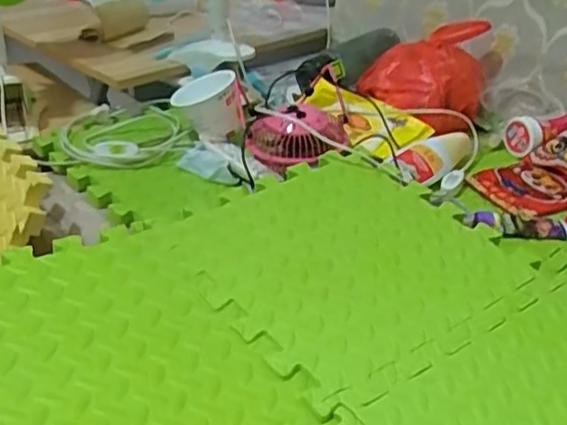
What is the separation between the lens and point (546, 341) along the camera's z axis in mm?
559

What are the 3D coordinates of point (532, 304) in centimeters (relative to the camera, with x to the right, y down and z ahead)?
(22.3, 8.3, 59.4)

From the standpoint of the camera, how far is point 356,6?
3.652 feet

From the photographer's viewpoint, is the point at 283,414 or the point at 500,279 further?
the point at 500,279

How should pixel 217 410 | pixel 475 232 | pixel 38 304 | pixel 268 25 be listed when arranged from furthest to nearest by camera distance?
1. pixel 268 25
2. pixel 475 232
3. pixel 38 304
4. pixel 217 410

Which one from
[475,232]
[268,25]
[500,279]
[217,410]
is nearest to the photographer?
[217,410]

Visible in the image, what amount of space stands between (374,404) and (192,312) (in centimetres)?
17.2

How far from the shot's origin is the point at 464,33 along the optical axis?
930 mm

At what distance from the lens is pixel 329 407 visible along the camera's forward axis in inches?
18.97

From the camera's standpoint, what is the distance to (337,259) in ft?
2.070

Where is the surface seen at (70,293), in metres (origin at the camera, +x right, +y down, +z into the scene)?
(-0.185, 0.070, 0.559)

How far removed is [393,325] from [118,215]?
0.338 m

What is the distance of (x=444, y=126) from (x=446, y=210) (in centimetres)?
20.4

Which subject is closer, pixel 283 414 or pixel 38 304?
pixel 283 414

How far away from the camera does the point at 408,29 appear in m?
1.076

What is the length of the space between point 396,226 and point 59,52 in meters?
0.695

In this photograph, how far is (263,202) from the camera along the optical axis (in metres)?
0.713

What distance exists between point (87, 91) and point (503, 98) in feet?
2.433

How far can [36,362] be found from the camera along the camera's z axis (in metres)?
0.480

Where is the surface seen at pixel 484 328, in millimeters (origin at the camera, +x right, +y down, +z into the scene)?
(172, 99, 565)

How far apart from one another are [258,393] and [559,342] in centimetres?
26.2

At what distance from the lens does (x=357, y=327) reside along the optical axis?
560 mm

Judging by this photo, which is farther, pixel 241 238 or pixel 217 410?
pixel 241 238
